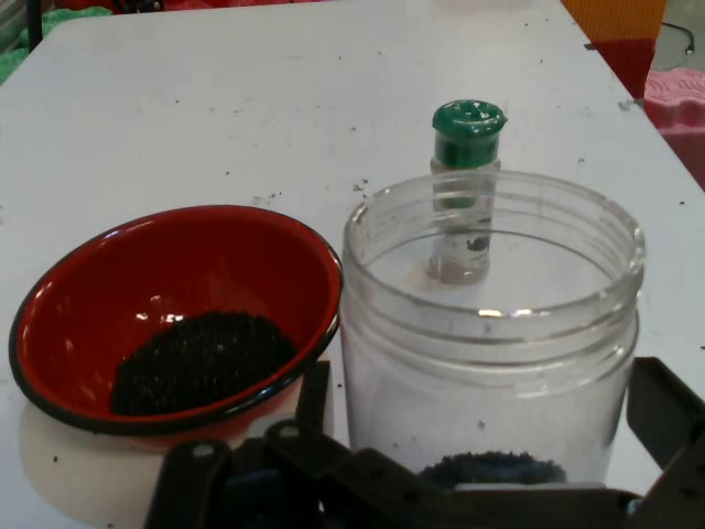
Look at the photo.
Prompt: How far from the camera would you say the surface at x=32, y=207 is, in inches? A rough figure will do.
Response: 20

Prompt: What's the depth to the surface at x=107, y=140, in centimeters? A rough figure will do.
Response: 57

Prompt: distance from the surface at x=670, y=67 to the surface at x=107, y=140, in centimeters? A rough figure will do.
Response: 169

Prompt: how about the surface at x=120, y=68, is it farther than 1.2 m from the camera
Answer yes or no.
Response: No

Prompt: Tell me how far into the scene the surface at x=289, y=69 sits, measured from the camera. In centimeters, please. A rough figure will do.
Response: 66

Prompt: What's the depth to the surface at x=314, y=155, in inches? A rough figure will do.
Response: 21

